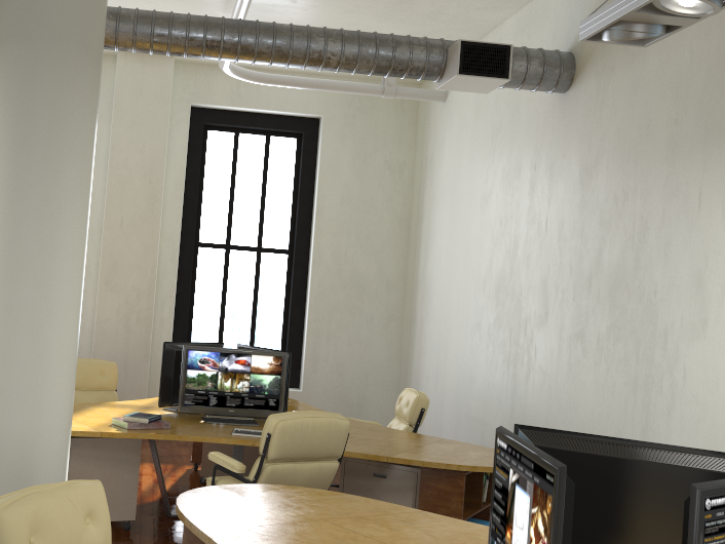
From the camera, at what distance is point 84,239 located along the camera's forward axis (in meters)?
4.16

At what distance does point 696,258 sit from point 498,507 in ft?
9.60

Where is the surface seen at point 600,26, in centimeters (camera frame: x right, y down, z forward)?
(95, -101, 395)

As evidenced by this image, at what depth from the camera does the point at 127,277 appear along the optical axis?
10.2 m

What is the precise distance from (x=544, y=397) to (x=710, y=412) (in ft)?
6.70

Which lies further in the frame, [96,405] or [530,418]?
[530,418]

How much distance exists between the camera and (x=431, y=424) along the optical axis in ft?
32.3

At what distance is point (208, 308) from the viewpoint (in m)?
18.3

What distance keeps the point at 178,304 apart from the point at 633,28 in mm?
7721

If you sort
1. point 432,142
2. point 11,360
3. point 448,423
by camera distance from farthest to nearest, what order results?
1. point 432,142
2. point 448,423
3. point 11,360

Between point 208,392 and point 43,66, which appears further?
point 208,392

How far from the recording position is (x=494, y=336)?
8.40 meters

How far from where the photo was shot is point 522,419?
7.69 metres

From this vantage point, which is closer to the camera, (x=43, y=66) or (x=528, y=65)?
(x=43, y=66)

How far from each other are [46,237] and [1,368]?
24.6 inches

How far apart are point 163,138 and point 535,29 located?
4391mm

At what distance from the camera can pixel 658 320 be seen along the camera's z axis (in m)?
5.90

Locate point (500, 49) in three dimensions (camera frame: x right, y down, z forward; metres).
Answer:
(0.98, -1.62, 6.89)

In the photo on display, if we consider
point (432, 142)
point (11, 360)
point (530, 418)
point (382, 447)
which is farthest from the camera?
point (432, 142)

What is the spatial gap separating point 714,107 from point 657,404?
69.4 inches

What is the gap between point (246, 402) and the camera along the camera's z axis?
680cm

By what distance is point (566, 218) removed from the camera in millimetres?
7217

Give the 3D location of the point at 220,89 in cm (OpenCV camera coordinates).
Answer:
(-169, -218, 1075)
